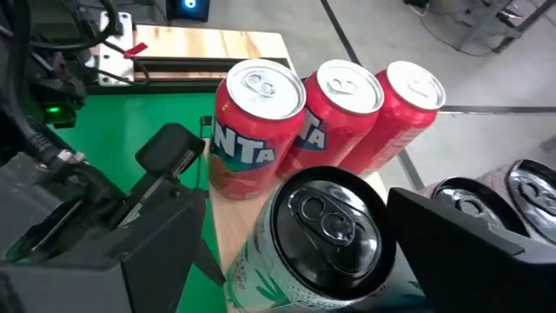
Sideways move to line up with the silver-topped can at [259, 114], please. Tell me briefly.
Around 0.021 meters to the left.

How far are the tips of the gripper jaws from the silver-and-red beverage can at [413, 89]? Tell me briefly.
That's about 0.171 meters.

What is the projected distance from the fingertips to the silver-topped can at [259, 114] along the approach direction? Tell me briefly.
Around 0.075 meters forward.

To aim the TCP right at the silver-topped can at [259, 114], is that up or down in the image? Tell me briefly.
Up in the wrist-cam view.

